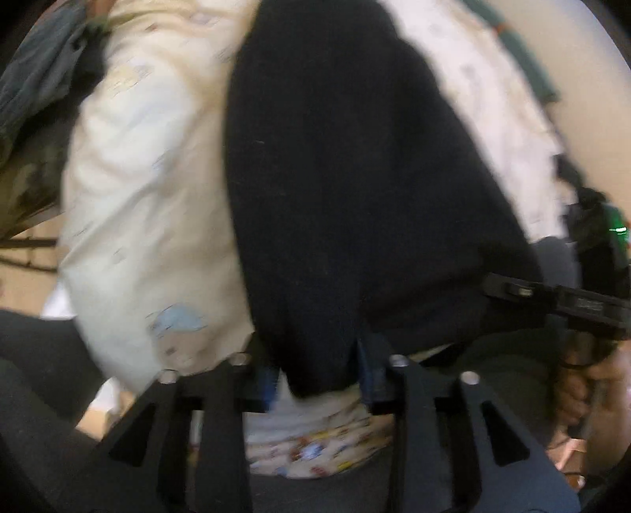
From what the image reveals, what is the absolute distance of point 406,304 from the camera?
163 millimetres

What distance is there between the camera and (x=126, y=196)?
132 millimetres

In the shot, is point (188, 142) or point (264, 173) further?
point (188, 142)

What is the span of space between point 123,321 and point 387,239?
0.626ft

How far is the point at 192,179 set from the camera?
151 mm

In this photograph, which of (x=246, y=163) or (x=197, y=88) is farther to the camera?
(x=197, y=88)

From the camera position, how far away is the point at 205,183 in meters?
0.15

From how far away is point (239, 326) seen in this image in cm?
15.4

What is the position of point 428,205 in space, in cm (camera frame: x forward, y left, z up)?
(16.6, -8.4, 3.7)

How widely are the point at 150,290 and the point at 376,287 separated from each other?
0.500ft

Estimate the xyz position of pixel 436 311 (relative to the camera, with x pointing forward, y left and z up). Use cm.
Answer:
(16.7, -9.3, -4.4)

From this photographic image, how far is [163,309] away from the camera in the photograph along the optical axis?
0.14m

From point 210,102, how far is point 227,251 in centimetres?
12.6

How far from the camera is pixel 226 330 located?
15.1cm

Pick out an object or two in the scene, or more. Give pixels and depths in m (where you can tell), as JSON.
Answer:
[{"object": "cream cartoon-print duvet", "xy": [150, 197], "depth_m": 0.139}, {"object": "grey-blue garment", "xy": [39, 79]}]

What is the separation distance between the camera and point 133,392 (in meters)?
0.12

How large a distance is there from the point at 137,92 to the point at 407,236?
0.26 metres

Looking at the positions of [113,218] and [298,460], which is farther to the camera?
[298,460]
